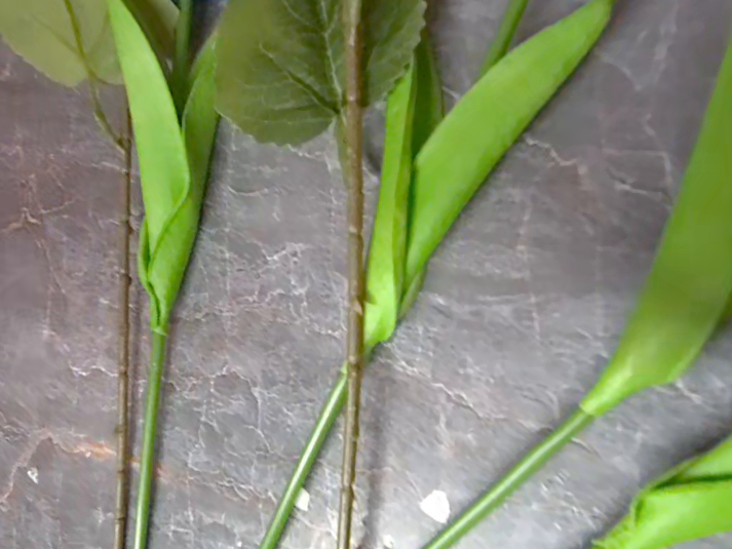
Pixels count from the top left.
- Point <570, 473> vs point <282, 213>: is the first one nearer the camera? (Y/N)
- Y.
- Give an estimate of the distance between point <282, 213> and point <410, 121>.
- 6.0 centimeters.
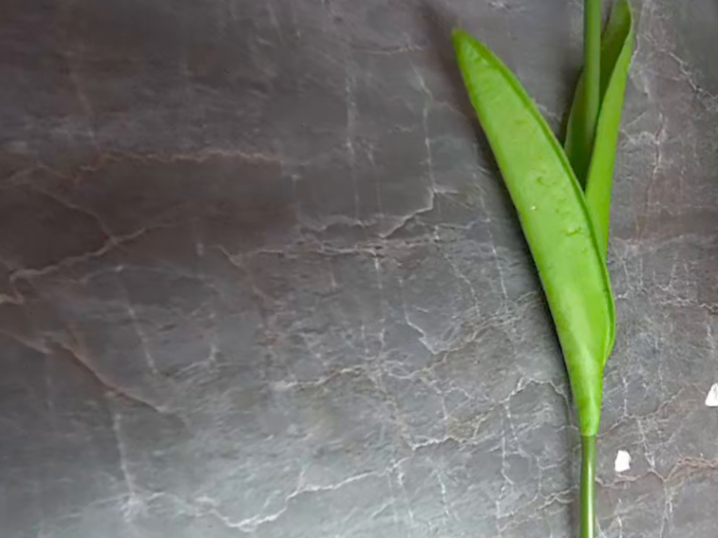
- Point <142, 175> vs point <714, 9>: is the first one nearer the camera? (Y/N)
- Y.
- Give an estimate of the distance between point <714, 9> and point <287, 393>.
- 18.8 centimeters.
